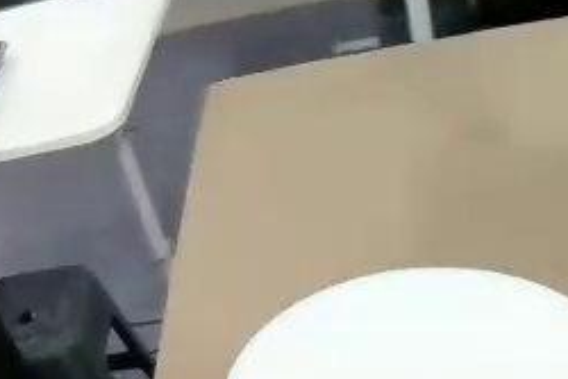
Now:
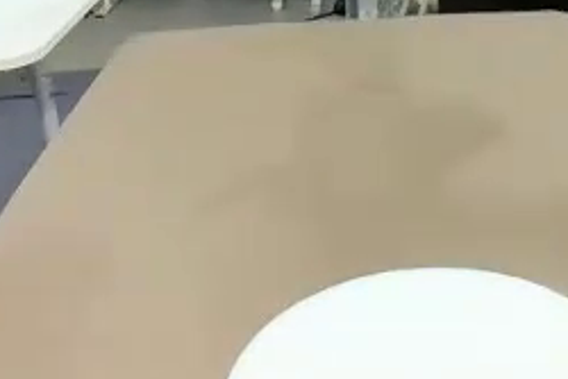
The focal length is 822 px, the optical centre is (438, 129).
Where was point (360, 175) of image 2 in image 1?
[506, 273]
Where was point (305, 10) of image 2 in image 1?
out of view
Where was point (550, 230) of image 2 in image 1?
out of view
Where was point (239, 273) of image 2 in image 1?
out of view
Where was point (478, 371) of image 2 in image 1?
on the gripper
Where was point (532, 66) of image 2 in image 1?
out of view
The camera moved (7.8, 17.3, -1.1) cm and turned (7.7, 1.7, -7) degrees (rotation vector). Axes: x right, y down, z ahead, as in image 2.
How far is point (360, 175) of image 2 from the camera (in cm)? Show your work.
Match in image 1: (506, 273)
Lens distortion: small
Corrected for the turn = (506, 273) rotated by (-7.7, -1.7, 7) degrees = (458, 396)
Shift in y = 396 − 175 = 221 px
Pixels from centre = 396 − 129 = 267 px
Depth = (focal length × move down − pixels from centre × move ahead) ÷ shift = (822 × 17.3 − 267 × (-1.1)) ÷ 221 = (14220.6 − (-293.7)) ÷ 221 = 14514.3 ÷ 221 = 65.7 cm
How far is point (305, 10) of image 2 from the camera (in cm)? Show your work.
Match in image 1: out of view, so can't triangulate
Estimated depth ≈ 428.3 cm
